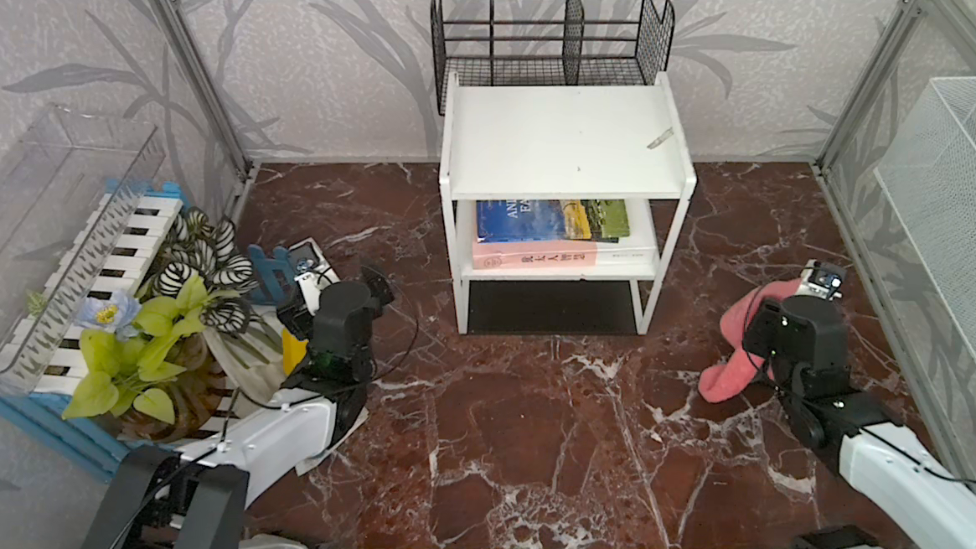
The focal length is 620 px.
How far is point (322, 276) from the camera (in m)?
0.75
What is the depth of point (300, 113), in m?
1.19
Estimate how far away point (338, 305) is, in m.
0.68
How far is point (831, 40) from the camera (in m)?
1.08
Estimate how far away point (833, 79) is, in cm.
113.7
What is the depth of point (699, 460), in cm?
86.7
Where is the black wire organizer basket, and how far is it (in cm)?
(598, 22), 105.3 cm
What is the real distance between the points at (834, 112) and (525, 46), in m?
0.62
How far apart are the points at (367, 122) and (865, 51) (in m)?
0.92
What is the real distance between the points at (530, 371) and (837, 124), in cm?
77.9
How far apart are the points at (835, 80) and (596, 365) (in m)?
0.70
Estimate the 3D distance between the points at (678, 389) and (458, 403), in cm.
33.2
